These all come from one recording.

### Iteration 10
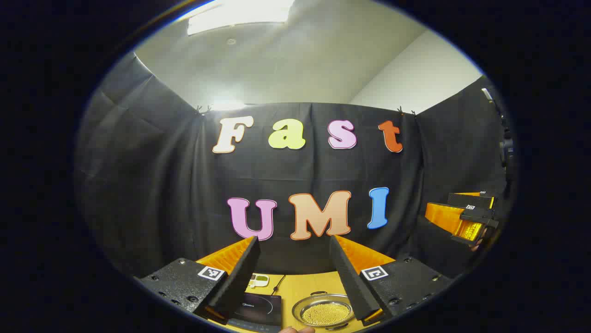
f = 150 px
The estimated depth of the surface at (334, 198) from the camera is 29.6 inches.
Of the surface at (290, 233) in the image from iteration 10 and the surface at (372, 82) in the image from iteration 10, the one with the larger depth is the surface at (372, 82) in the image from iteration 10.
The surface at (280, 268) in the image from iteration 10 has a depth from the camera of 27.7 inches.

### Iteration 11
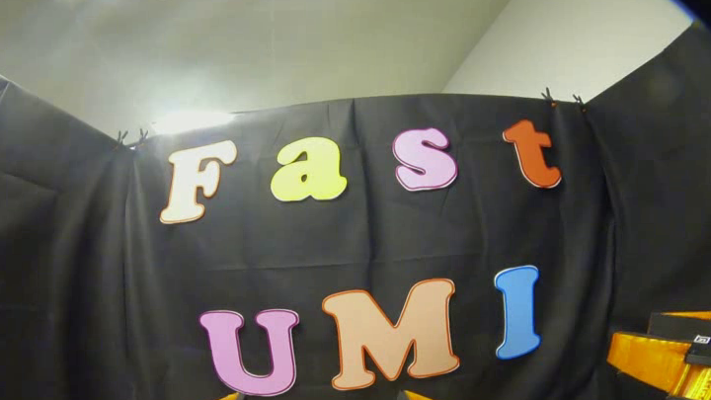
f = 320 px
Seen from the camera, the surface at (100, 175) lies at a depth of 33.8 inches.

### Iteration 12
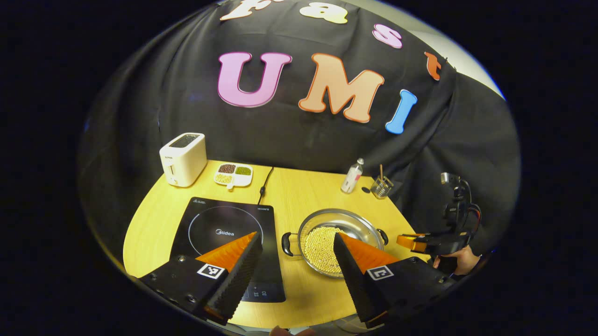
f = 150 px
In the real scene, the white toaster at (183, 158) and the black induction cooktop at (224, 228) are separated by 12.3 inches, point to point.

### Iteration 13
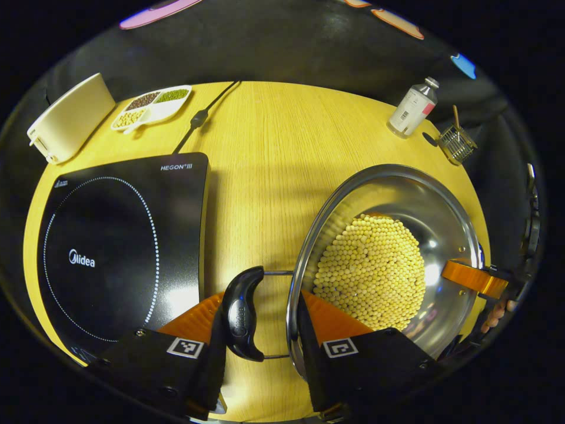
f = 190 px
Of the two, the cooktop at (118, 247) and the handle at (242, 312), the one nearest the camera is the handle.
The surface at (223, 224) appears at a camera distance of 7.6 inches.
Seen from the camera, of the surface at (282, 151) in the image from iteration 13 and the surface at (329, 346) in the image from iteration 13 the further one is the surface at (282, 151) in the image from iteration 13.
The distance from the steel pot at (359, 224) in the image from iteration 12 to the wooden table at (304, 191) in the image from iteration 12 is 10.9 inches.
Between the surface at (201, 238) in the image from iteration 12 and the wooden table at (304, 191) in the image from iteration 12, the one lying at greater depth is the wooden table at (304, 191) in the image from iteration 12.
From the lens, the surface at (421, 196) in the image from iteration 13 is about 6.5 inches away.
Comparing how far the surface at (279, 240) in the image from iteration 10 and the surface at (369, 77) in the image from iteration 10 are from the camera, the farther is the surface at (369, 77) in the image from iteration 10.
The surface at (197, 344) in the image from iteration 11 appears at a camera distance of 28.6 inches.
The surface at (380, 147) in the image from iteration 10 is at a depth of 31.9 inches.
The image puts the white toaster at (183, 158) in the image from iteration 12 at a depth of 15.8 inches.
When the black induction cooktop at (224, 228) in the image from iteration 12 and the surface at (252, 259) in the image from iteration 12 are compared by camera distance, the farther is the black induction cooktop at (224, 228) in the image from iteration 12.
